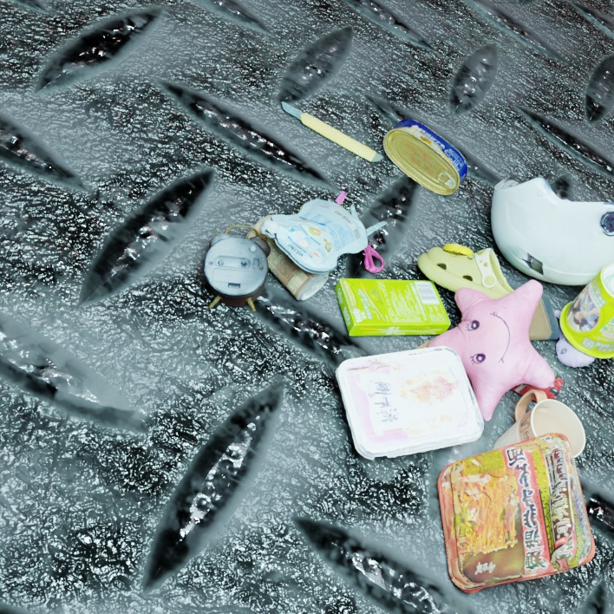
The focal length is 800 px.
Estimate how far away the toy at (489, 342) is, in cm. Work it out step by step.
Endpoints: (484, 294), (484, 420)
Real size ≈ 17.3 cm
Size in the image = 420 - 294 = 126 px
Depth = focal length * real size / size in the image = 800 * 17.3 / 126 = 109.8 cm
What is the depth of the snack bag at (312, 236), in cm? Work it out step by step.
Endpoints: (287, 256), (355, 212)
Real size ≈ 11.2 cm
Size in the image = sqrt((355 - 287)^2 + (256 - 212)^2) = 81 px
Depth = focal length * real size / size in the image = 800 * 11.2 / 81 = 110.6 cm
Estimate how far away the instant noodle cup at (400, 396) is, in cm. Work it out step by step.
Endpoints: (345, 415), (473, 390)
Real size ≈ 16.8 cm
Size in the image = sqrt((473 - 345)^2 + (415 - 390)^2) = 130 px
Depth = focal length * real size / size in the image = 800 * 16.8 / 130 = 103.4 cm
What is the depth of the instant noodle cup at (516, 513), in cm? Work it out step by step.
Endpoints: (442, 528), (583, 495)
Real size ≈ 17.7 cm
Size in the image = sqrt((583 - 442)^2 + (528 - 495)^2) = 145 px
Depth = focal length * real size / size in the image = 800 * 17.7 / 145 = 97.7 cm
